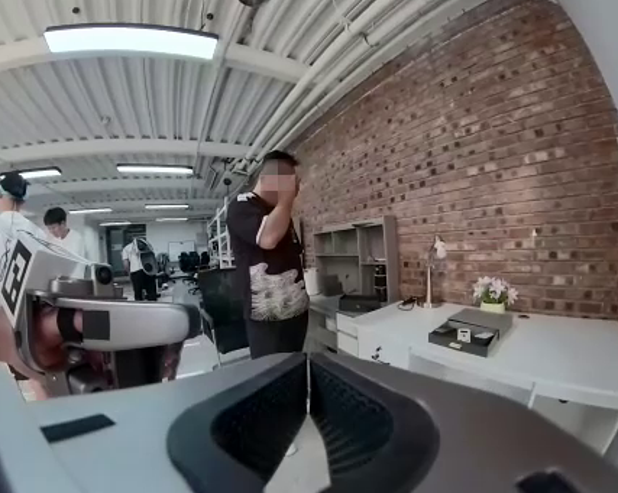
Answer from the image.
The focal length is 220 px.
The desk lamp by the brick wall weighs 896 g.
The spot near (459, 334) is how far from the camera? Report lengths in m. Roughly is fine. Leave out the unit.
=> 0.7
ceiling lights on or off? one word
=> On
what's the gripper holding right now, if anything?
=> The gripper doesn't appear to be holding anything.
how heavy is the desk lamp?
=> 896 g
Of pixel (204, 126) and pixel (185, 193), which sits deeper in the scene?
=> pixel (185, 193)
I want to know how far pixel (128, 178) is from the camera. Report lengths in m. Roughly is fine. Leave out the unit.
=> 3.5
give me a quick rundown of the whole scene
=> It's an office or lab space with a brick wall on the right and a white corrugated ceiling with pipes. A person in a black shirt with a white pattern stands in the middle with a hand raised to their face, and more people and a robot arm are on the left. On the right, a white desk holds a lamp, a pot of pale flowers and a grey box, with a shelf unit behind.
